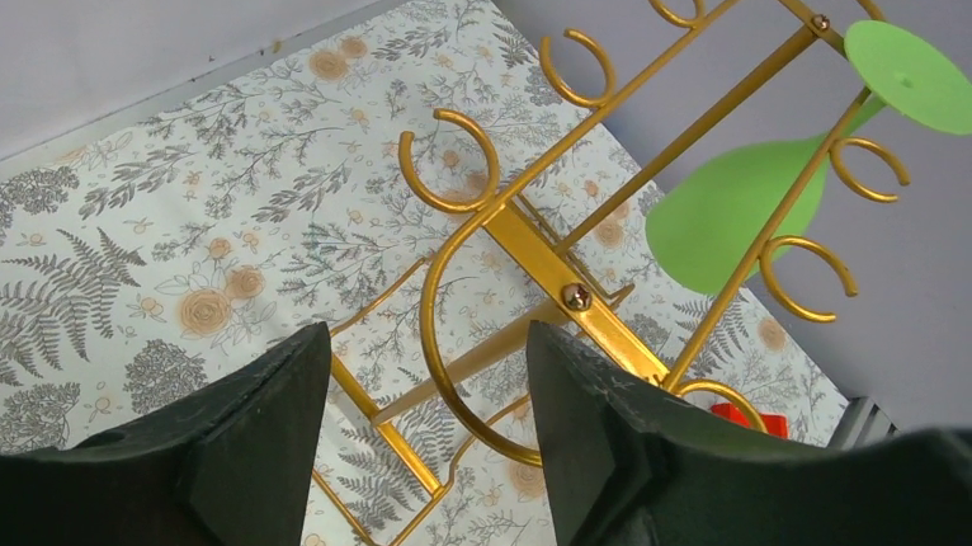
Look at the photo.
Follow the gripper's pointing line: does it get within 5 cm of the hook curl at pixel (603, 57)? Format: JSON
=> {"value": false}
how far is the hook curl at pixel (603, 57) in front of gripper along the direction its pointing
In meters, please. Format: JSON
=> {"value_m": 0.128}
